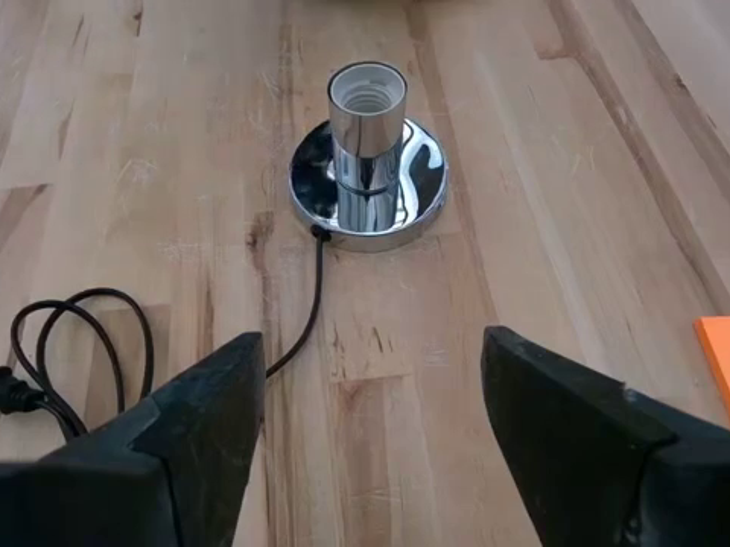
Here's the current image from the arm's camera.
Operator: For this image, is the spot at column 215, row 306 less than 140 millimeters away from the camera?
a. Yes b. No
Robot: b
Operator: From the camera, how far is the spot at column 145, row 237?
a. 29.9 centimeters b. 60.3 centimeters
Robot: a
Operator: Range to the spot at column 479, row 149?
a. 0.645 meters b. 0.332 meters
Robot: b
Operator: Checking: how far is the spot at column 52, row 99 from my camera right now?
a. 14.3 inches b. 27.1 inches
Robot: a
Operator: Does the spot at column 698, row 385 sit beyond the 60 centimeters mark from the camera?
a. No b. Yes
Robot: a
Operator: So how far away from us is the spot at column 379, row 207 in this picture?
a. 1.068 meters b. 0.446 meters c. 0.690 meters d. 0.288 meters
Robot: d
